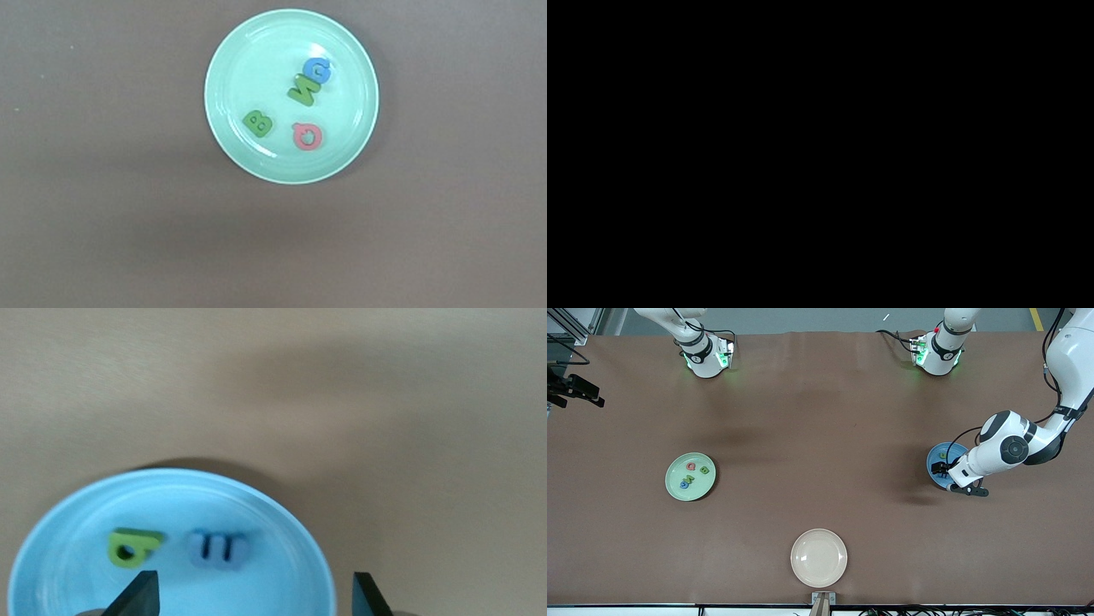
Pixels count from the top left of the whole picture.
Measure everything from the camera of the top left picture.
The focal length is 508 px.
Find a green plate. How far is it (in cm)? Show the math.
Position in the image: (229, 59)
Edges: (291, 9), (291, 184)
Apparent size = 184 − 9 = 175 px
Real size ≈ 19.9 cm
Depth = focal length × real size ÷ apparent size = 508 × 19.9 ÷ 175 = 57.8 cm
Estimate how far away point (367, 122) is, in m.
0.586
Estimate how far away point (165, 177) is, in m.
0.620
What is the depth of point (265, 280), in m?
0.644
